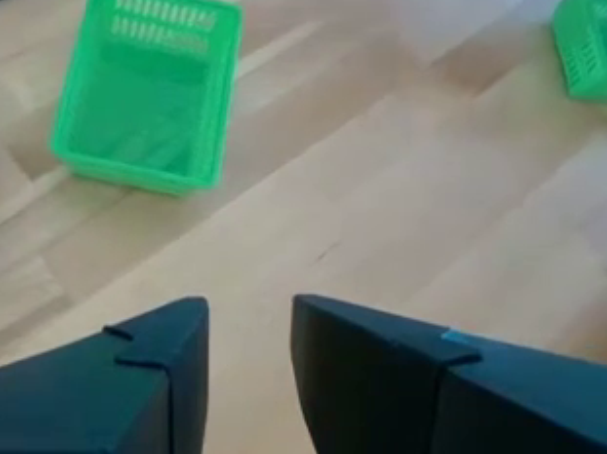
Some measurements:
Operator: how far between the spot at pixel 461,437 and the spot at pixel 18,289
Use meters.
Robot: 0.394
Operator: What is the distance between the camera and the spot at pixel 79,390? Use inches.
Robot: 2.3
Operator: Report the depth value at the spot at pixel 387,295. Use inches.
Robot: 19.5
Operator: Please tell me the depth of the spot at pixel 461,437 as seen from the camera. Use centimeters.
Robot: 6.7
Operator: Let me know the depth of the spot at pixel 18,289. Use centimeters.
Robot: 40.1
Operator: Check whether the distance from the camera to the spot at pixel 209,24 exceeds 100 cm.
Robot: No.
